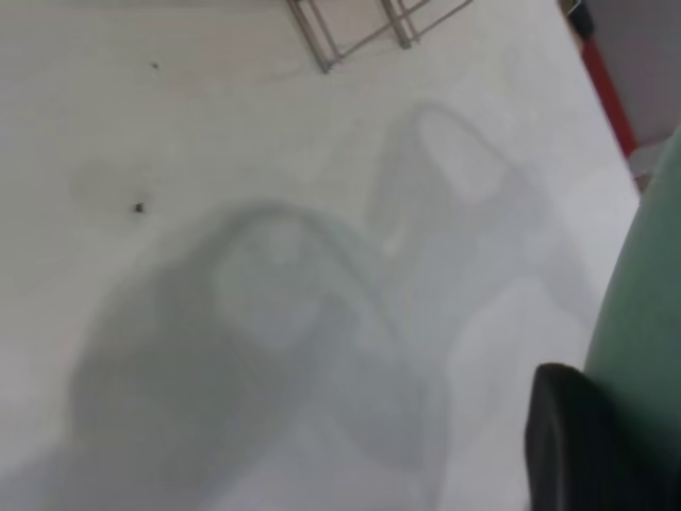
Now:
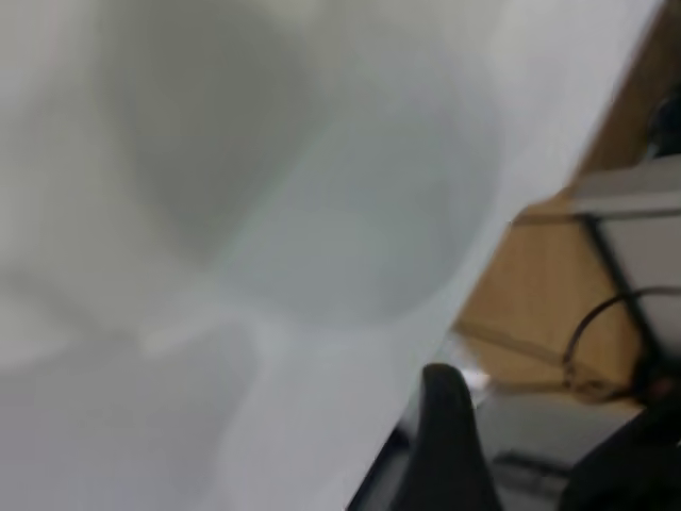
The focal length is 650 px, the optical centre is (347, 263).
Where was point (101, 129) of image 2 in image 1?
[55, 487]
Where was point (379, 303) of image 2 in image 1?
out of view
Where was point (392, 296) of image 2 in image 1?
out of view
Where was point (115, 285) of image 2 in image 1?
out of view
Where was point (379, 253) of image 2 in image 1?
out of view
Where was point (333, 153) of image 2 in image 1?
[283, 492]
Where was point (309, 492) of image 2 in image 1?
out of view
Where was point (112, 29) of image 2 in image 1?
[84, 392]
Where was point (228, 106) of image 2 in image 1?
[182, 454]
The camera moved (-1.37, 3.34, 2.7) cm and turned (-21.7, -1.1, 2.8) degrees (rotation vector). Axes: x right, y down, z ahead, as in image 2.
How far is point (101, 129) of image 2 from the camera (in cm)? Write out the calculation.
Same point in image 1: (55, 487)
Lens distortion: small
Without the rotation = (55, 487) rotated by (21.7, 1.1, -2.8) degrees = (91, 244)
Disparity in y = 244 - 129 = 115 px
Pixels from centre = 244 - 263 = -19 px
Depth = (focal length · move down - pixels from centre · move ahead) / disparity = (650 · 3.34 - (-19) · 2.7) / 115 = (2171 - (-51.3)) / 115 = 2222.3 / 115 = 19.3 cm
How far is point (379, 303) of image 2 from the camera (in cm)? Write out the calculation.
Same point in image 1: out of view, so can't triangulate
Depth by eye ≈ 28.4 cm
